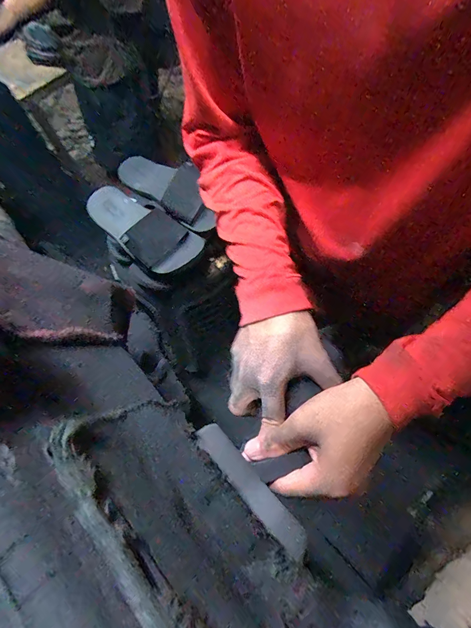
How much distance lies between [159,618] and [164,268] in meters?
0.566

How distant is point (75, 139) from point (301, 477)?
580mm

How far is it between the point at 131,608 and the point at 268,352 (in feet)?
0.649

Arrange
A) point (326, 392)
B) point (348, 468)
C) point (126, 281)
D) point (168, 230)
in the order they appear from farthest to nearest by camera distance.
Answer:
point (126, 281) > point (168, 230) > point (326, 392) > point (348, 468)

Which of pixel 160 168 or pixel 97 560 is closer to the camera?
pixel 97 560

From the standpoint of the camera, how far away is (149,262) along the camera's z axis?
0.612m

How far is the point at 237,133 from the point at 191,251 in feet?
1.160

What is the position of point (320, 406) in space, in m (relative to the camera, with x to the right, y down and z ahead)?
(0.066, 0.072, 0.245)

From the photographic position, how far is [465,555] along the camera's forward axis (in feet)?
2.368

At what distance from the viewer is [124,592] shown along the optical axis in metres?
0.113

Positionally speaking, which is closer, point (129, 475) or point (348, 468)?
point (129, 475)

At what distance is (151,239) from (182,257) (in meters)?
0.068

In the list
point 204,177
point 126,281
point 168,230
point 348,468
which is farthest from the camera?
point 126,281

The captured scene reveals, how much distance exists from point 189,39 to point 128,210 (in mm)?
492

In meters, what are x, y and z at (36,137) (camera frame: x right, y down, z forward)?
(-0.267, -0.237, 0.425)

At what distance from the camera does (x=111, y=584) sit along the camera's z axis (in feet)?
0.369

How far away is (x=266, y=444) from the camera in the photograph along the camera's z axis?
262 millimetres

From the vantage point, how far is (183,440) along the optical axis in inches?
7.89

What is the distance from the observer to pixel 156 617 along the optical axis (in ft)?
0.369

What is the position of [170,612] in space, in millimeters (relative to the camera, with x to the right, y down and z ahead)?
(-24, 109, 116)

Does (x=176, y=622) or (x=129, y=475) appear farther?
(x=129, y=475)

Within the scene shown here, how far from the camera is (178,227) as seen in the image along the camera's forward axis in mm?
626

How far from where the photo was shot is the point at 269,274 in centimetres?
30.2
